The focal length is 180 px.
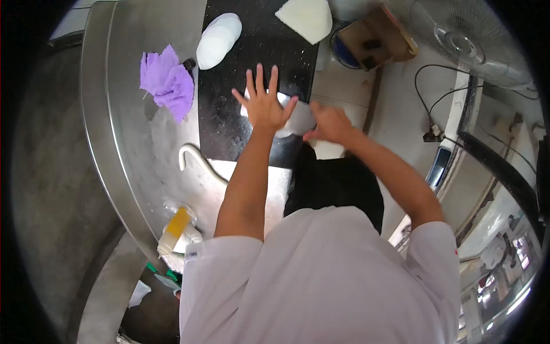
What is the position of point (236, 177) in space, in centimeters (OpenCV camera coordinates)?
(-7.7, -0.5, 29.3)

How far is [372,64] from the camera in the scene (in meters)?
0.74

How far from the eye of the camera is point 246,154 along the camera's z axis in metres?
0.33

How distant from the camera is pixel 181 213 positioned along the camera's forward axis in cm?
70.2

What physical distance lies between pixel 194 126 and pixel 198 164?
0.14 meters

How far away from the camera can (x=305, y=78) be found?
1.261 feet

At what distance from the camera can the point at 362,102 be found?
106.1 cm

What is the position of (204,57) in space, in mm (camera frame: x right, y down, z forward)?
(-207, -326, 351)

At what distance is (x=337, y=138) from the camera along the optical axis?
0.38 m

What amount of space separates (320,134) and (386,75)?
2.738 ft

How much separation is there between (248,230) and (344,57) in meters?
1.06

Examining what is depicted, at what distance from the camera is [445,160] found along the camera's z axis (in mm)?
462

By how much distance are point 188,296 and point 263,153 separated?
29.2 centimetres

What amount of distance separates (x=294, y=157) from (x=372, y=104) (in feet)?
2.97

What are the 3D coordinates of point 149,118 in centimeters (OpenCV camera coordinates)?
(-48.4, -22.4, 48.2)

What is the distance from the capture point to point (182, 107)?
456mm

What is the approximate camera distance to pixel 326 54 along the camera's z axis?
95.0cm
